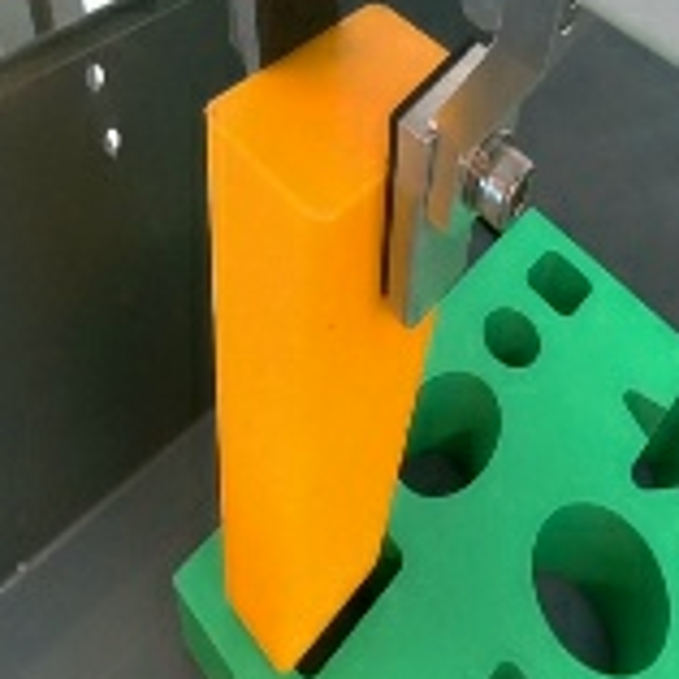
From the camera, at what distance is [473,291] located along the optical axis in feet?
1.06

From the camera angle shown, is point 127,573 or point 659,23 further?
point 127,573

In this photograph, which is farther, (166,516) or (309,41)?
(166,516)

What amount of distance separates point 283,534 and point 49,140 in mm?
147

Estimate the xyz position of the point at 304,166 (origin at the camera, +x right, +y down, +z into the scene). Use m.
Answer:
(-0.006, -0.022, 0.116)

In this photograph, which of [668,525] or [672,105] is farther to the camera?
[672,105]

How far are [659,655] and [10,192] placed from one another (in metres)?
0.27

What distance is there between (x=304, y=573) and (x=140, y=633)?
129mm

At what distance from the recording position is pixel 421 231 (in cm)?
12.1

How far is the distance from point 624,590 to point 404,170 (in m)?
0.23

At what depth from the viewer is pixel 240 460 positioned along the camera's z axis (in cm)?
16.6

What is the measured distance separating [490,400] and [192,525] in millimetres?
141

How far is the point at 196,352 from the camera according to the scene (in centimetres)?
31.8

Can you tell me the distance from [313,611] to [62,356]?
0.14m

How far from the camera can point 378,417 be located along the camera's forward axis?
168 mm

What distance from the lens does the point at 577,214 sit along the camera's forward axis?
15.33 inches

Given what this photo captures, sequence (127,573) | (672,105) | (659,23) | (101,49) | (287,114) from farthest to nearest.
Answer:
(672,105) → (127,573) → (101,49) → (287,114) → (659,23)

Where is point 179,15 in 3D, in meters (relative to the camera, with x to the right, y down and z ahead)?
(-0.062, -0.094, 0.259)

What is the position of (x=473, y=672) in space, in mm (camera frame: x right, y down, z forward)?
(47, 88, 237)

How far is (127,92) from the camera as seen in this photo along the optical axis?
25.5cm

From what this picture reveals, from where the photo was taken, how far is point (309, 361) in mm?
131

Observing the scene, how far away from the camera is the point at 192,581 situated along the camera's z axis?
242 millimetres

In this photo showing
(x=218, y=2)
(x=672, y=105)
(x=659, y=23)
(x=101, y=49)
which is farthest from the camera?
(x=672, y=105)
